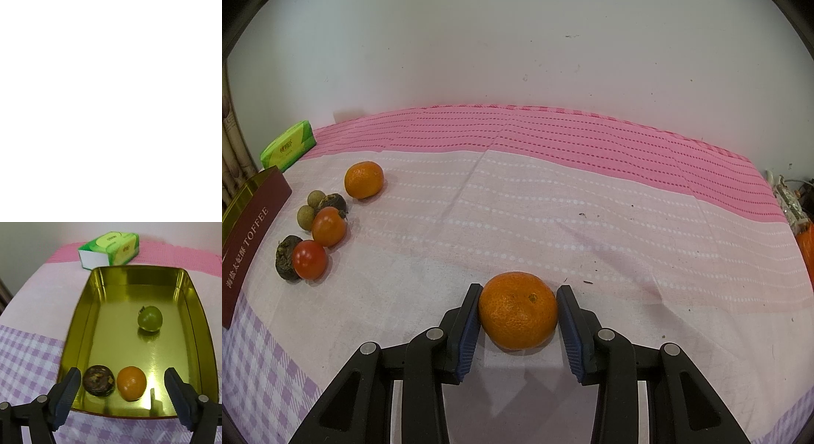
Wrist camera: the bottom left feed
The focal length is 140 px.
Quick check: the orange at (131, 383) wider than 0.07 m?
nope
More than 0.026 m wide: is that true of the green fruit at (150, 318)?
yep
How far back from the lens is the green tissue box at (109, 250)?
about 0.26 m
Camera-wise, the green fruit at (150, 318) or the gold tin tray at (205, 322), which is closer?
the gold tin tray
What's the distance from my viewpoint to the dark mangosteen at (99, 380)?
about 0.16 m
